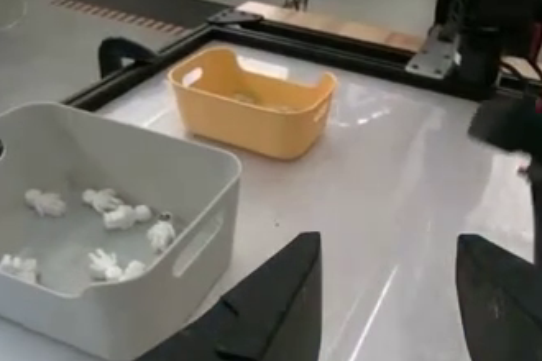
(1) How far must the jaws travel forward to reach the level of the yellow tray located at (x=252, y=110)?
Solution: The yellow tray lies ahead of the gripper tips, along the gripper axis, by 376 mm.
(2) Relative to my fingertips, how far to the side is the yellow tray?
Solution: Relative to the jaws, the side-to-side position of the yellow tray is 94 mm to the left.
